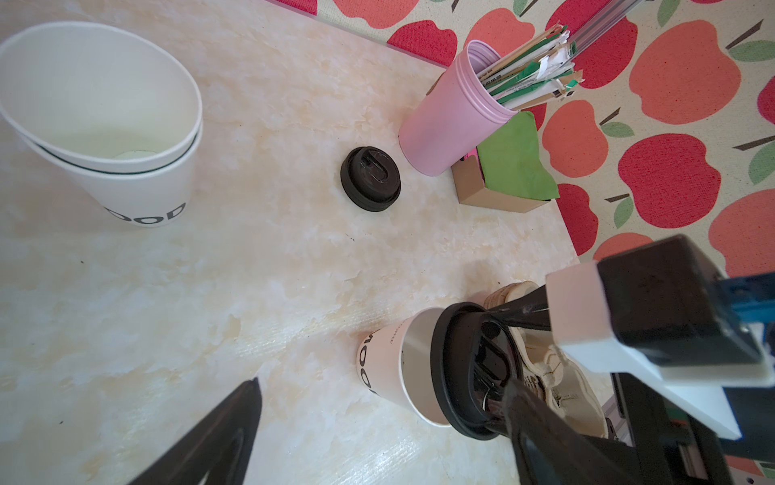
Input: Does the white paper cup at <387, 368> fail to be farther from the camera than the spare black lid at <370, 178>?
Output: yes
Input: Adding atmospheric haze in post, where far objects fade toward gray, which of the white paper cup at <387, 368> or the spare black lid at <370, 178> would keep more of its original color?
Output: the white paper cup
